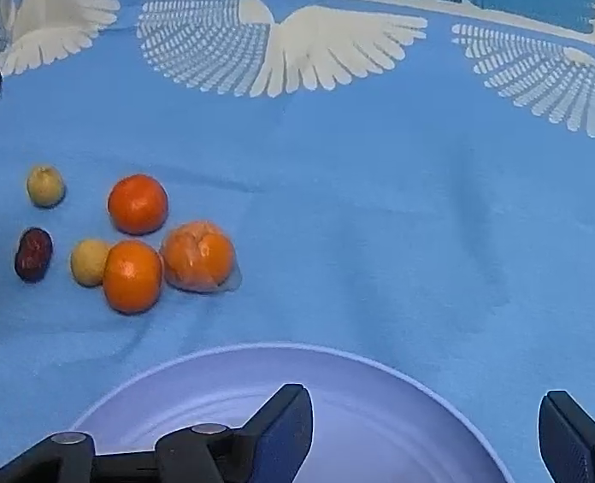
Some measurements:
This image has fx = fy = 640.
Prompt: Give me the depth of the point at column 350, row 77. Use cm. Tell me briefly.
Response: I'd say 49.8 centimeters.

Prompt: Which object lies further away from the lens, the point at column 503, row 154 or the point at column 206, row 234? Tell me briefly.
Response: The point at column 503, row 154 lies farther out.

Prompt: what is distance of the point at column 416, row 263 to the camera
Use cm. Tell me briefly.
Response: Its depth is about 35.0 centimeters.

Prompt: dist the point at column 325, row 79 to the point at column 416, row 263, in cm? Tell me briefly.
Response: Straight line: 20.8 centimeters.

Prompt: What's the 3D distance the point at column 206, row 234 to the point at column 494, row 219, in cm? Tell me briefly.
Response: It's about 17.0 centimeters.

Prompt: Could you estimate how far the point at column 325, row 79 is from the camera, in cm? Tell me briefly.
Response: Depth: 49.6 centimeters.

Prompt: What distance separates the point at column 494, row 219 from the camera, in cm? Tell me briefly.
Response: That's 37.1 centimeters.

